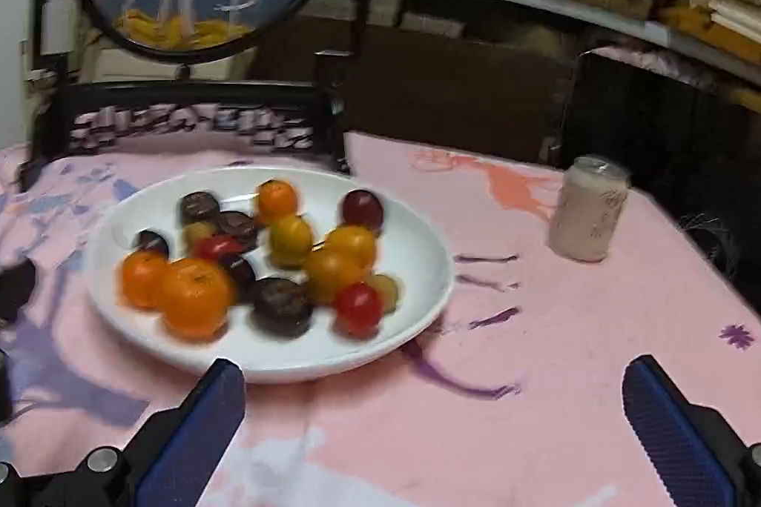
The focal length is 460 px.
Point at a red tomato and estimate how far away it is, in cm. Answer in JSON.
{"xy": [222, 244], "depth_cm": 27.8}
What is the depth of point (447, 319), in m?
0.311
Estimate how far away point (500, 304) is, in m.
0.339
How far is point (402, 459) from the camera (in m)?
0.203
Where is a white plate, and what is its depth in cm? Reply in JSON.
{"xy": [412, 251], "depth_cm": 35.3}
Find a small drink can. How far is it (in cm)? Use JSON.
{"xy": [593, 194], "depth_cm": 40.4}
